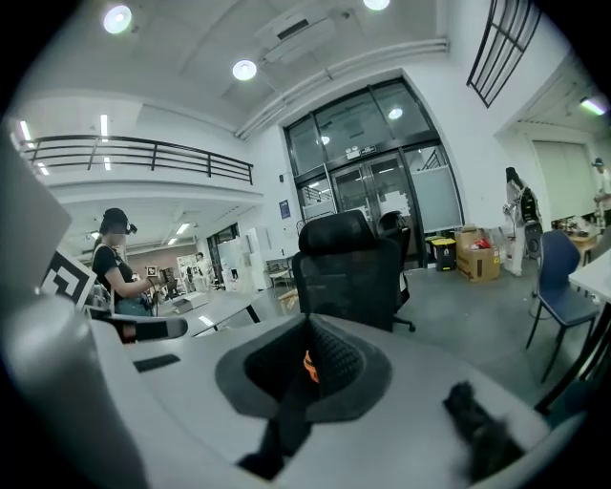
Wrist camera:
As for the spot at (186,219) and the spot at (374,182), the farther away is the spot at (186,219).
As for the spot at (292,173) and the spot at (421,155), the farther away is the spot at (292,173).
As for the spot at (275,182) and the spot at (214,218), the farther away is the spot at (214,218).
The spot at (214,139) lies at roughly 2.92 meters from the camera.
The distance separating the spot at (186,219) and the spot at (275,182) is roughly 3.05 meters.
In the real scene, the spot at (421,155) and the spot at (374,182) are separated by 1.18 meters, point to point.
